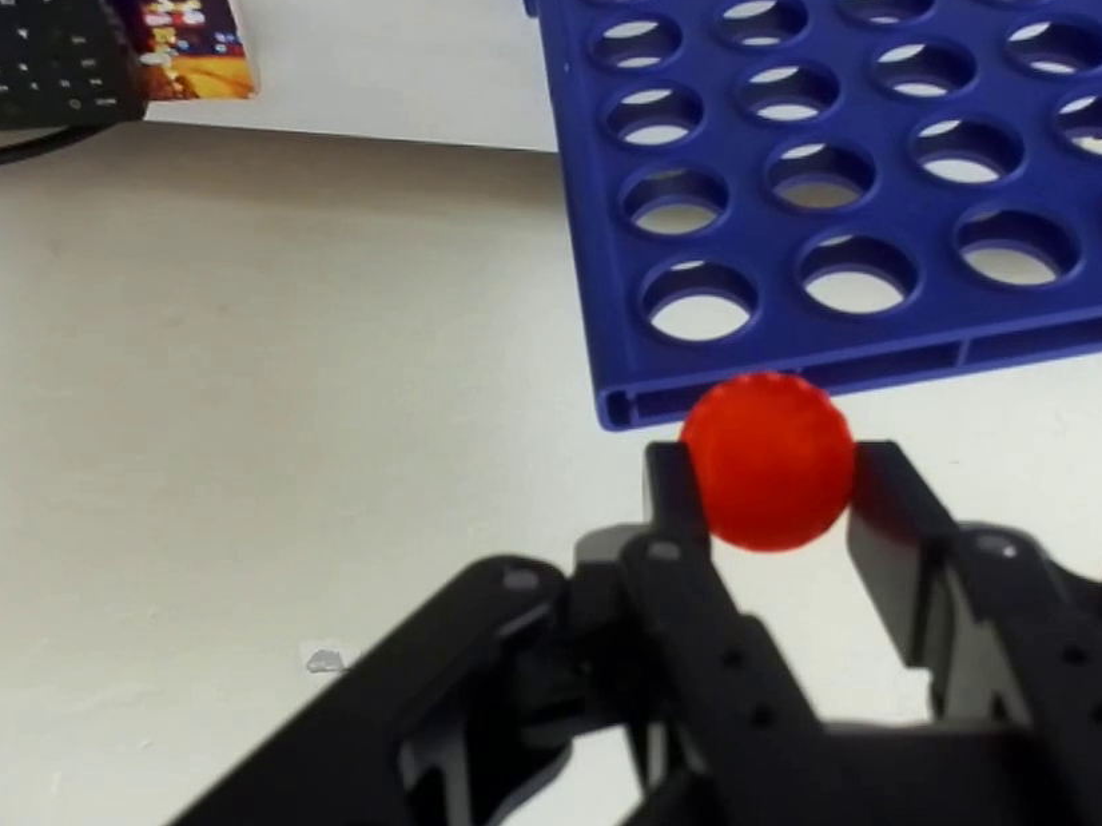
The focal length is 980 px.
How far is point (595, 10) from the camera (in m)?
0.273
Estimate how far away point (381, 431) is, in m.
0.398
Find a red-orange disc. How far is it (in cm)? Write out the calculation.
Location: (764, 436)
Edge pixels: (746, 375), (800, 545)
Span in pixels = √((800 − 746)² + (545 − 375)²) = 178 px
True span ≈ 3.0 cm
Depth = focal length × true span / span in pixels = 980 × 3.0 / 178 = 16.5 cm
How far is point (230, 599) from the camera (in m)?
0.351
